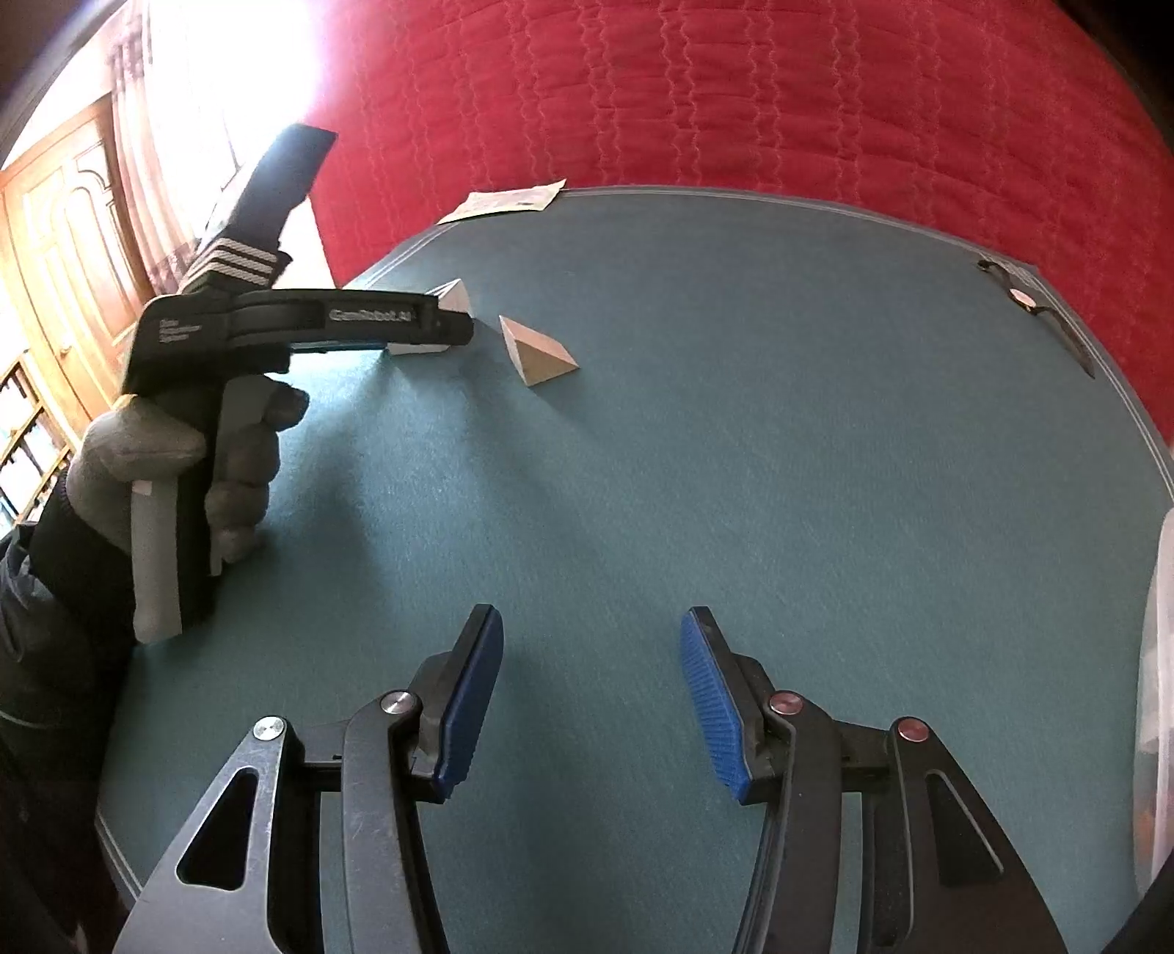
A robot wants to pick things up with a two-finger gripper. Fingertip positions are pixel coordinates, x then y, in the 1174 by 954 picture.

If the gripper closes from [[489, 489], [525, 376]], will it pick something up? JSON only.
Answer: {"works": false, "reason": "finger_hits_object"}

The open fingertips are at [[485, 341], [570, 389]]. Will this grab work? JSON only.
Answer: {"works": true}

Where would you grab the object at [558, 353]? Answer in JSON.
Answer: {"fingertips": [[529, 399], [542, 324]]}

